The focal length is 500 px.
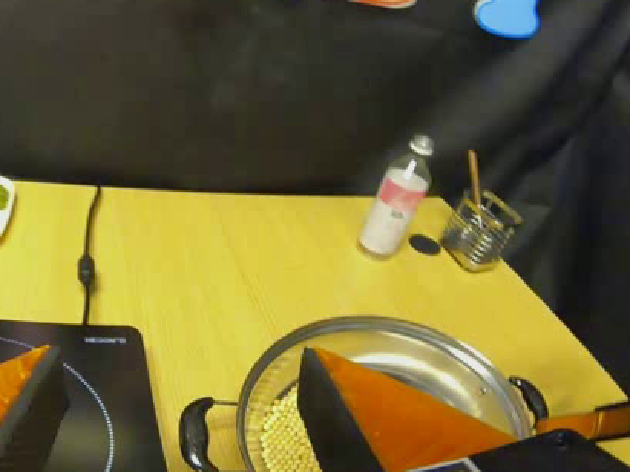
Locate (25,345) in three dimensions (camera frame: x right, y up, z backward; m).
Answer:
(-0.214, -0.107, -0.325)

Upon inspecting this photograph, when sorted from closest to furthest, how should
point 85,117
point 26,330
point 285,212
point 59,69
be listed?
point 26,330, point 59,69, point 85,117, point 285,212

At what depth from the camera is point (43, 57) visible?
477mm

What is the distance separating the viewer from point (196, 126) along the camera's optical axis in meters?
0.62

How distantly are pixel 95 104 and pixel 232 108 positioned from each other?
0.591 ft

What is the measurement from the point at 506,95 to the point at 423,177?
320 mm

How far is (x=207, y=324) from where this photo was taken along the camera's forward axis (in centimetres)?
48.3

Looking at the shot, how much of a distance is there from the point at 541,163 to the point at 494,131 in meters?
0.21

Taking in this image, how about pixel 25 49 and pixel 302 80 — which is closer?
pixel 25 49

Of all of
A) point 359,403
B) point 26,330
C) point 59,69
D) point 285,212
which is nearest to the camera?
point 359,403

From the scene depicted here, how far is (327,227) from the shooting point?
2.321 feet

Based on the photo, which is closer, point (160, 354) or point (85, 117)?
point (160, 354)

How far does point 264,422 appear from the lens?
36.8 cm

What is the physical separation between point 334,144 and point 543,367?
1.528 feet

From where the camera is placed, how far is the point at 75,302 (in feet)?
1.45

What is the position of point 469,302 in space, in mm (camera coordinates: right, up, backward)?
(209, -106, -634)

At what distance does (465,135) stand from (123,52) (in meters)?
0.58

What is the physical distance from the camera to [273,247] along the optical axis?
2.062 feet

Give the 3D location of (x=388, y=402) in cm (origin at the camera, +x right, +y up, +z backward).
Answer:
(2.3, -5.3, -13.1)

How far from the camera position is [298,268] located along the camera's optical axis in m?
0.60

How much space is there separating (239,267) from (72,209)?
8.98 inches

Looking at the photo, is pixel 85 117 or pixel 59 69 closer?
pixel 59 69

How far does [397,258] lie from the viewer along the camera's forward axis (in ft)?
2.24
